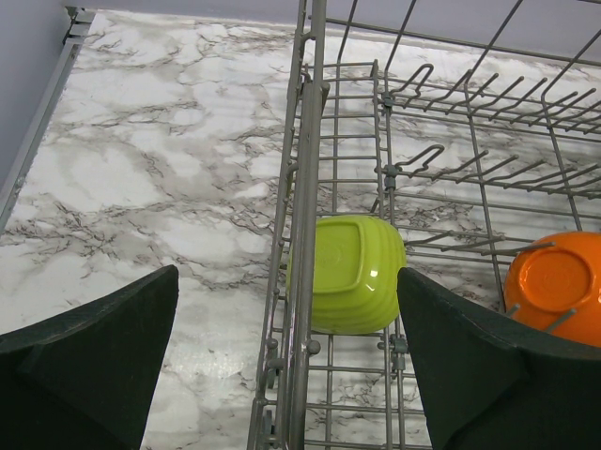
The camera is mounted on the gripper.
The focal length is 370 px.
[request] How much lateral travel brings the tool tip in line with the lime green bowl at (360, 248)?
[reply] Right 4.9 cm.
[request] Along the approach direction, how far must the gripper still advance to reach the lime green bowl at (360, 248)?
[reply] About 8.4 cm.
